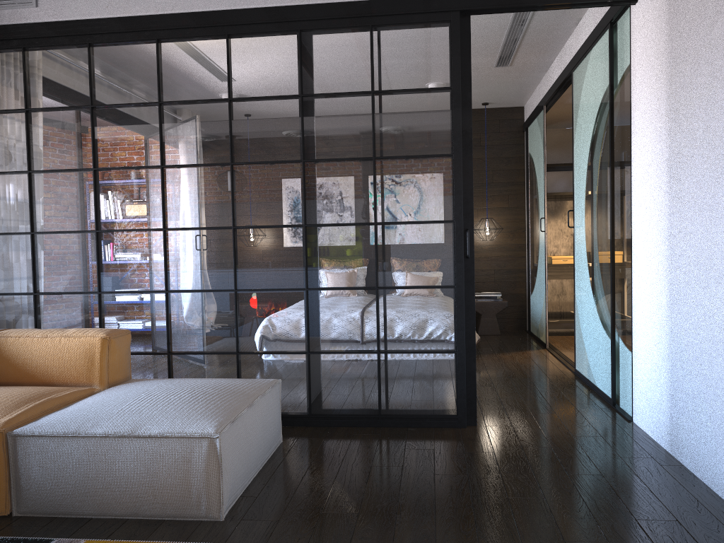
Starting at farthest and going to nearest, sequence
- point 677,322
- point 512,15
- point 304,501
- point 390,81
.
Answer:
point 512,15
point 390,81
point 677,322
point 304,501

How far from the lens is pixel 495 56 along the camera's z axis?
18.3 feet

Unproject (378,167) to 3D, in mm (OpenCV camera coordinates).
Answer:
(96, -624, 3613)

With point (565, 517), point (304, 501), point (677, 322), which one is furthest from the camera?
point (677, 322)

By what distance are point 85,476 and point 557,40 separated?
471 cm

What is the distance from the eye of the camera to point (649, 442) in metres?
3.26

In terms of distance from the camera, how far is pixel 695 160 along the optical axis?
2.74 meters

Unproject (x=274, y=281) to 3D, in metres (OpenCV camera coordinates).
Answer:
(-0.52, 0.03, 3.71)

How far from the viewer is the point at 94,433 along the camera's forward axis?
248cm

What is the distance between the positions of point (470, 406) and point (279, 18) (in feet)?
8.22

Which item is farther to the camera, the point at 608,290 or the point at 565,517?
the point at 608,290

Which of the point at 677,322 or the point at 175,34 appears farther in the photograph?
the point at 175,34

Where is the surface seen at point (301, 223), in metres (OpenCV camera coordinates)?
(-0.35, -0.31, 3.68)

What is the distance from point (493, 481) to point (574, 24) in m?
3.64

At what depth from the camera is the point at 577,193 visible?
487cm

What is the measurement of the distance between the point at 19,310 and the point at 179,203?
123 cm

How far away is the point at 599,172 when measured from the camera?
13.9 ft

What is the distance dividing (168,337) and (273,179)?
1.14 metres

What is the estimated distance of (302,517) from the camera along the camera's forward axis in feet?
8.03

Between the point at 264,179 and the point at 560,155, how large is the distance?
4970 mm

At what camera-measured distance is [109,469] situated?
2443 mm

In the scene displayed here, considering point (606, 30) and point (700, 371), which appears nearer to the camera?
point (700, 371)

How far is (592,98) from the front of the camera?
14.4ft
